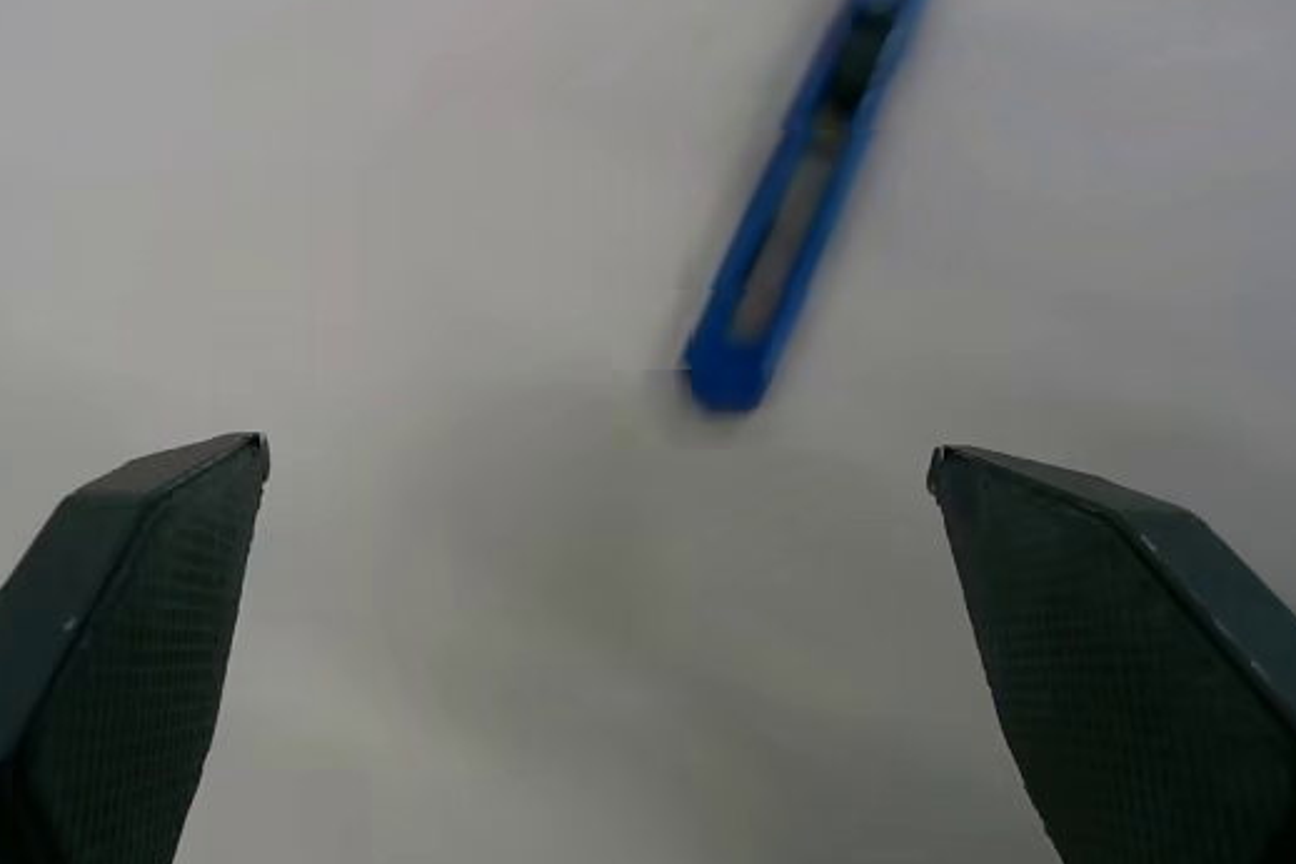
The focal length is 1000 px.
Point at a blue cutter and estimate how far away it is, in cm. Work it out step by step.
Pixel: (772, 258)
Opposite edges: (772, 156), (850, 189)
Size in the image = √((850 − 772)² + (189 − 156)²) = 85 px
Real size ≈ 1.6 cm
Depth = focal length × real size / size in the image = 1000 × 1.6 / 85 = 18.8 cm
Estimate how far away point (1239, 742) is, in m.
0.060
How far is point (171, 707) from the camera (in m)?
0.076
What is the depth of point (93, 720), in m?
0.064
